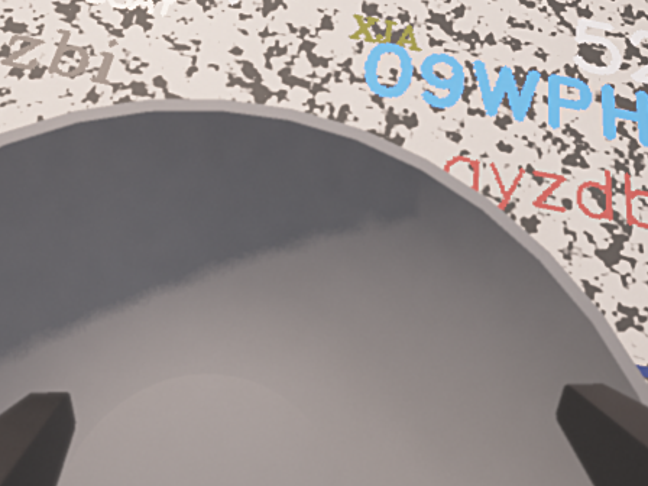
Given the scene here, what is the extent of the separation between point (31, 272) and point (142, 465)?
0.055m

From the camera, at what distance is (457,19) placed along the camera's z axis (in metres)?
0.199

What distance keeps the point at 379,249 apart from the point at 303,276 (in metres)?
0.021

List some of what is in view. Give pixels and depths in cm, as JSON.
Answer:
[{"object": "bowl", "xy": [227, 366], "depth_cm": 13.5}]

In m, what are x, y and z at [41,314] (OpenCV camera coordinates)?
(-0.070, 0.018, 0.121)

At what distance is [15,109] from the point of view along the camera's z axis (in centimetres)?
15.8

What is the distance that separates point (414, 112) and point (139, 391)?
0.125 metres

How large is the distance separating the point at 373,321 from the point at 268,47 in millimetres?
106

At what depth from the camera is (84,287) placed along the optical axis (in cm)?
12.5

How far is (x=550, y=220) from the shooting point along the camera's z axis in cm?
17.2

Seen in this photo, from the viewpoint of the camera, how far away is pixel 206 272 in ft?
0.439

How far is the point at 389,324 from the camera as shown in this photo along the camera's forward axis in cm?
13.2

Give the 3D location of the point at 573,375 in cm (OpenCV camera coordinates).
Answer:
(5.1, 2.7, 11.1)

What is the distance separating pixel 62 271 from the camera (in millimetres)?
122

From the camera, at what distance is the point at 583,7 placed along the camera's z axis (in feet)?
0.688
